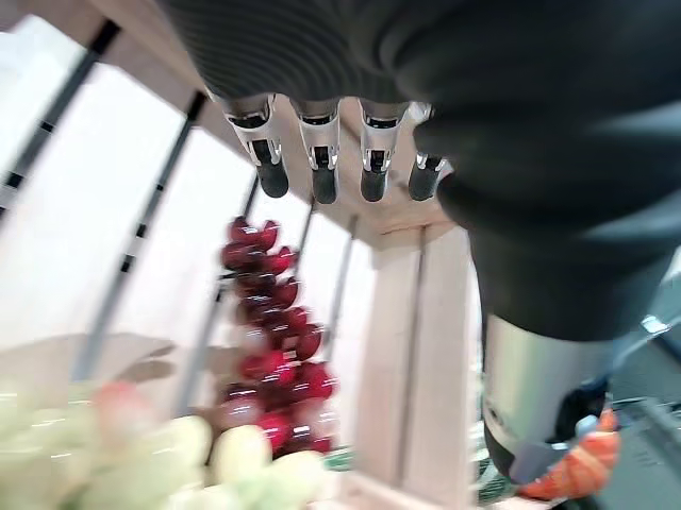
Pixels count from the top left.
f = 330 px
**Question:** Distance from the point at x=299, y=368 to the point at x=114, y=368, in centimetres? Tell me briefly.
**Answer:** Around 12.3 cm.

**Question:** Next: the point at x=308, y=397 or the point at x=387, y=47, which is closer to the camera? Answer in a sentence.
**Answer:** It's the point at x=387, y=47.

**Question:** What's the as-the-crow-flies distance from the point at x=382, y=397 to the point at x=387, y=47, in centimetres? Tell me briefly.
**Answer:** Estimated: 38.2 cm.

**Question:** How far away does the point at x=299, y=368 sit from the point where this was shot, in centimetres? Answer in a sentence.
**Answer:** It's about 25.2 cm away.

